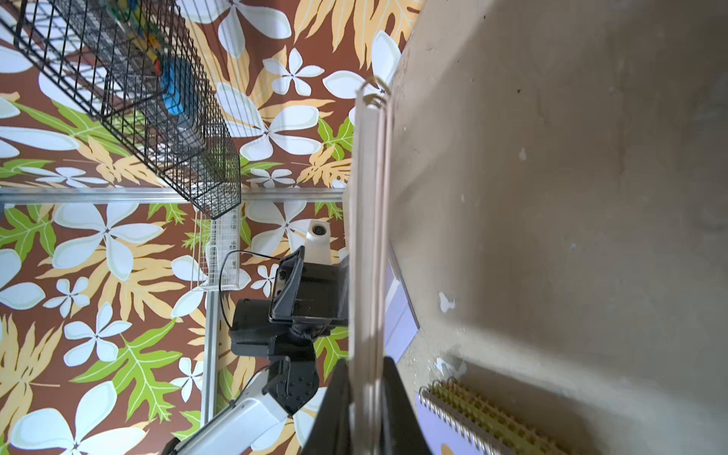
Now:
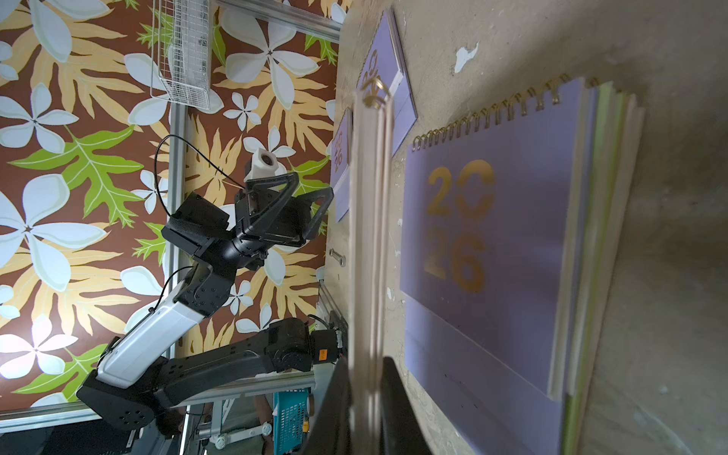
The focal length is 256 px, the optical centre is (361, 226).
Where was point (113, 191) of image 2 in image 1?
[155, 386]
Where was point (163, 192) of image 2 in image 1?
[198, 376]
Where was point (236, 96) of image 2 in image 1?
[260, 268]
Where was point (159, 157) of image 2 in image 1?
[196, 341]
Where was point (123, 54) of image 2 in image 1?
[171, 260]
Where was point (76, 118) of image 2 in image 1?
[130, 325]
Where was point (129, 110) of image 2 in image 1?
[172, 306]
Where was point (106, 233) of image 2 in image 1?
[145, 433]
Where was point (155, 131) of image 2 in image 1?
[193, 318]
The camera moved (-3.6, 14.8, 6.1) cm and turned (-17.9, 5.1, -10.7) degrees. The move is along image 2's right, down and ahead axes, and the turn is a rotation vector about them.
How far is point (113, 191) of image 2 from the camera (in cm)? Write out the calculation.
In image 1: (155, 386)
Lens distortion: small, but non-square pixels can throw off triangulation
Depth ≈ 64.2 cm
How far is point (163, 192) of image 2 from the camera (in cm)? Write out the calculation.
In image 1: (198, 376)
Lens distortion: small, but non-square pixels can throw off triangulation
Depth ≈ 67.6 cm
